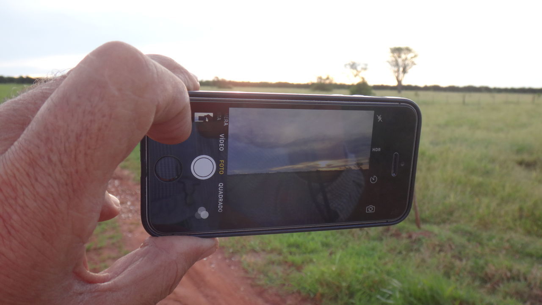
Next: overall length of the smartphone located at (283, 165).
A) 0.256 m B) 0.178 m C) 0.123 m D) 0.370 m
C) 0.123 m
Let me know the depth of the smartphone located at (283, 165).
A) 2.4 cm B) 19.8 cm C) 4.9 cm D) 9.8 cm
B) 19.8 cm
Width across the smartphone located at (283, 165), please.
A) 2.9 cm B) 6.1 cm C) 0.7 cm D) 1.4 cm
B) 6.1 cm
